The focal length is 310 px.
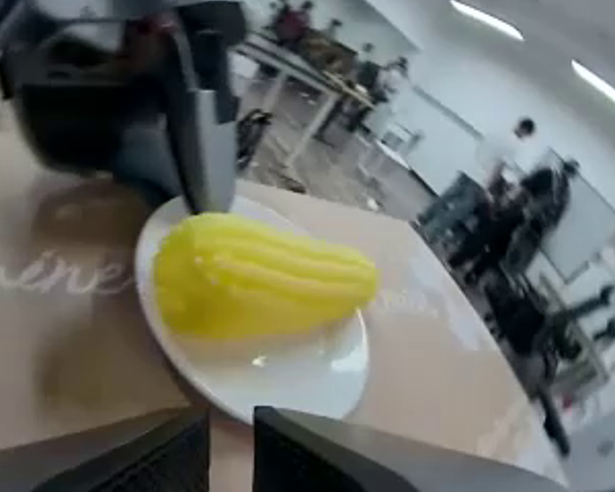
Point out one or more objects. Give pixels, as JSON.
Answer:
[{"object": "plate", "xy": [285, 372]}]

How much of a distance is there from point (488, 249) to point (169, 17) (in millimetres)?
3390

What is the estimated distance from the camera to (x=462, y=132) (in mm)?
4166

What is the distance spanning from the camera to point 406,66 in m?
4.566

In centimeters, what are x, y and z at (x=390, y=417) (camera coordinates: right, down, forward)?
(6.4, 12.3, 21.1)

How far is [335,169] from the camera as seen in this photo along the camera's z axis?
2.981 meters

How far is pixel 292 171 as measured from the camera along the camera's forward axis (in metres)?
2.325

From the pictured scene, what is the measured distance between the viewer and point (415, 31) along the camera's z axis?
4.303 meters

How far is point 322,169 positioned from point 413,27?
3427 mm

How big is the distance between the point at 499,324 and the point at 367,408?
6.954ft

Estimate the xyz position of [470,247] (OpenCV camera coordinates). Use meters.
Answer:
(1.601, 0.007, 2.975)

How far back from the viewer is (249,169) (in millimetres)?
1919

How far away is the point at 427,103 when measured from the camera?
445.5cm

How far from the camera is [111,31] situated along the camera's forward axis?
110 mm
